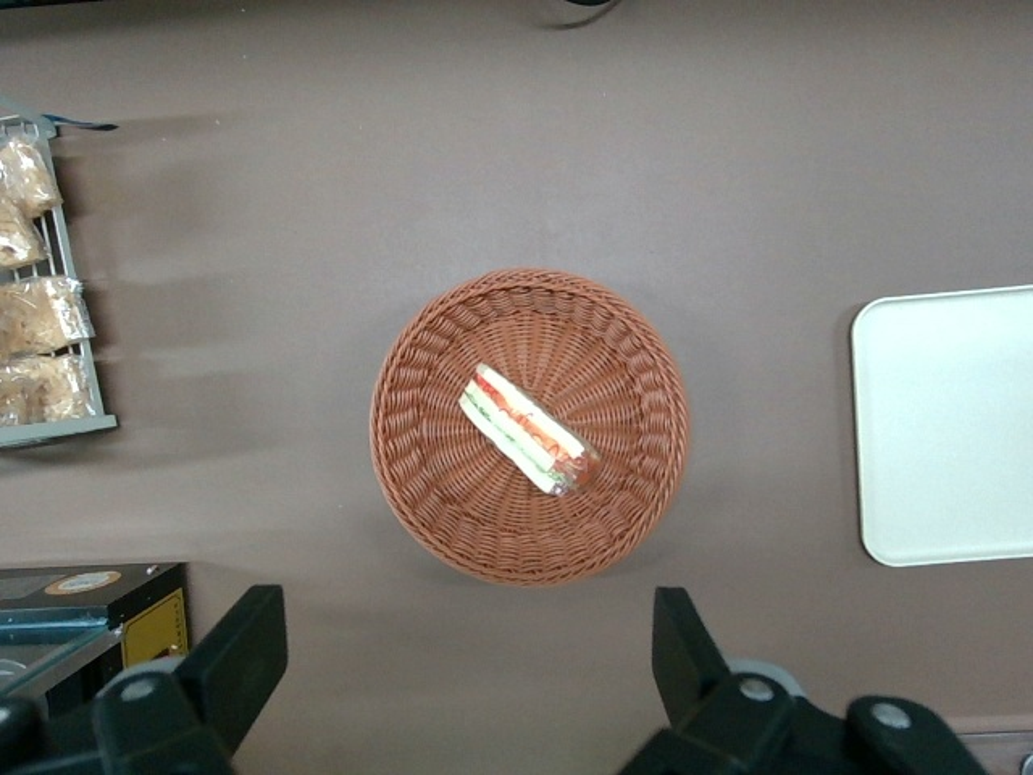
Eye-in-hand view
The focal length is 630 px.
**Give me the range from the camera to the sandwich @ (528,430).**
The depth is 0.534 m.

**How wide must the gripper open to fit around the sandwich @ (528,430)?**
0.051 m, roughly.

